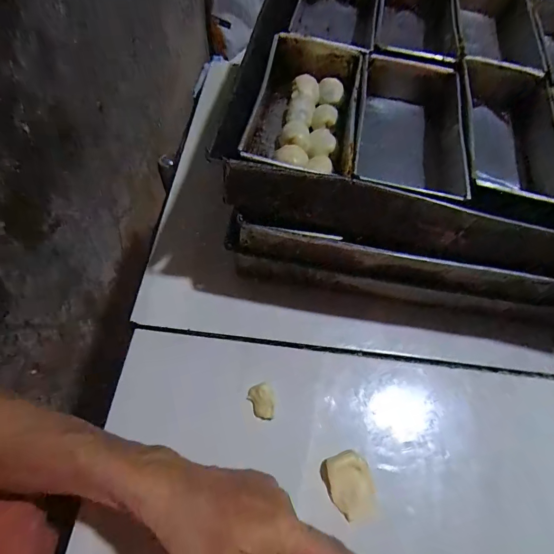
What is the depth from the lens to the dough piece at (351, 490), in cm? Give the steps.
Edges: (338, 453), (363, 518)
Actual size parallel to the image plane ≈ 6.5 cm
Size in the image = √((363 - 338)² + (518 - 453)²) = 70 px
Focal length ≈ 370 px
Distance from the camera = focal length × actual size / size in the image = 370 × 6.5 / 70 = 34.4 cm
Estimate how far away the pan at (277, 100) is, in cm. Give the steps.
Edges: (319, 38), (291, 170)
Actual size parallel to the image plane ≈ 13.9 cm
Size in the image = √((319 - 291)² + (170 - 38)²) = 135 px
Distance from the camera = focal length × actual size / size in the image = 370 × 13.9 / 135 = 38.1 cm
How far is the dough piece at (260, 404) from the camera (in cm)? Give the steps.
Edges: (262, 382), (262, 420)
Actual size parallel to the image plane ≈ 3.8 cm
Size in the image = 420 - 382 = 38 px
Distance from the camera = focal length × actual size / size in the image = 370 × 3.8 / 38 = 37.0 cm
